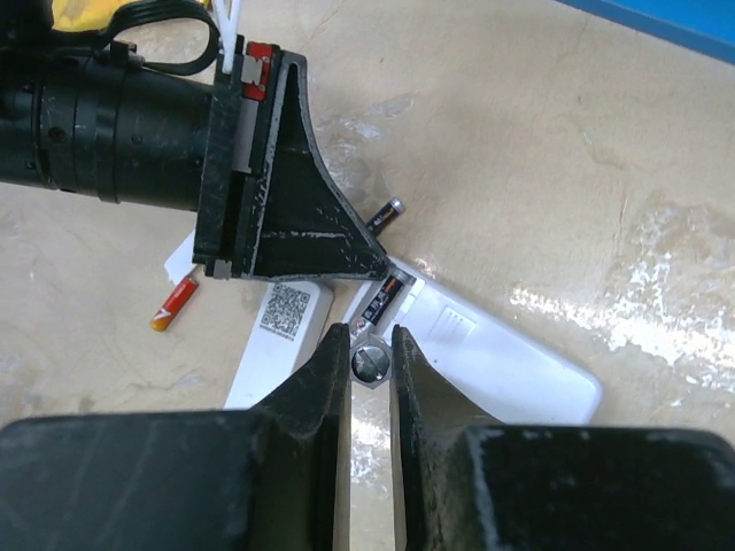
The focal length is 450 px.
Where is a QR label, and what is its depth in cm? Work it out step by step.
Location: (281, 318)
Opposite edges: (276, 333), (293, 288)
Apparent span = √((293 − 276)² + (333 − 288)²) = 48 px
Real span ≈ 2.8 cm
Distance = focal length × real span / apparent span = 450 × 2.8 / 48 = 26.2 cm
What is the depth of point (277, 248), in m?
0.209
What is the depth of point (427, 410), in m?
0.083
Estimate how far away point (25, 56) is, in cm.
15.7
